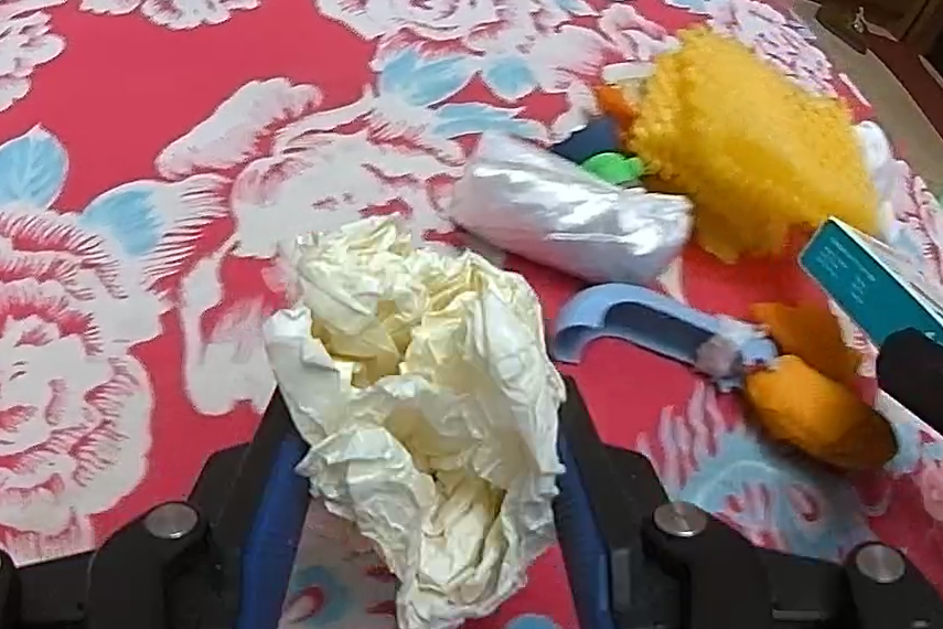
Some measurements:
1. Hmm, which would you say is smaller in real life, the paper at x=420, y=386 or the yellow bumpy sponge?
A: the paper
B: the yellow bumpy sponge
A
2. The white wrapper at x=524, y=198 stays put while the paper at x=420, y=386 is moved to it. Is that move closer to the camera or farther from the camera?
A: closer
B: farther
B
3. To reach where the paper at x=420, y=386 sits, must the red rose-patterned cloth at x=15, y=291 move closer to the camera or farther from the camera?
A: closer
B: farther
A
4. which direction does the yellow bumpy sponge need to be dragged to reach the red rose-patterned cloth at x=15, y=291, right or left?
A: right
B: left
B
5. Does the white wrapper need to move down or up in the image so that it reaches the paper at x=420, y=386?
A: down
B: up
A
